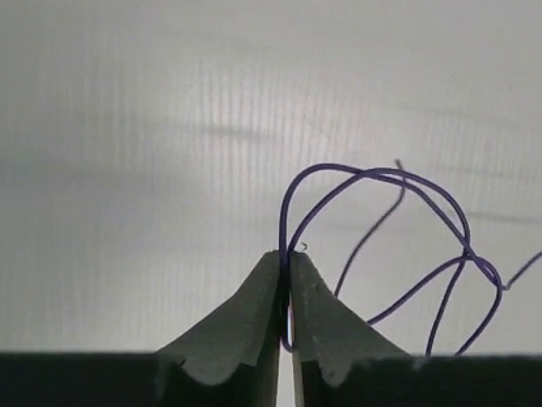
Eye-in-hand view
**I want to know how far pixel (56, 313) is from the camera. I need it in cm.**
24.0 cm

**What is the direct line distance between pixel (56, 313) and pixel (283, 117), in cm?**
14.0 cm

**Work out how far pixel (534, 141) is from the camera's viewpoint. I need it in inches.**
11.4 in

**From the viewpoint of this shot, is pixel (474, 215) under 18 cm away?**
No

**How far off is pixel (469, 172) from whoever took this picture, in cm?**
28.2 cm

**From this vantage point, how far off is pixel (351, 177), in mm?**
264 mm

